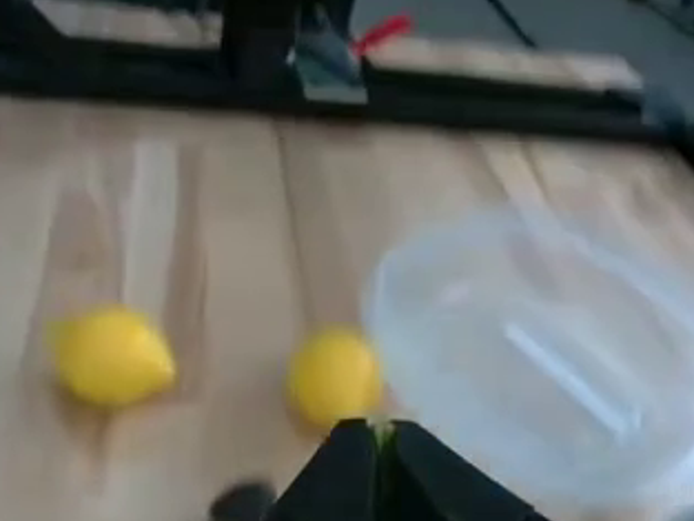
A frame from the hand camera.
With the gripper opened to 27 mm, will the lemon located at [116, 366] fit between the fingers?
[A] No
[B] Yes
A
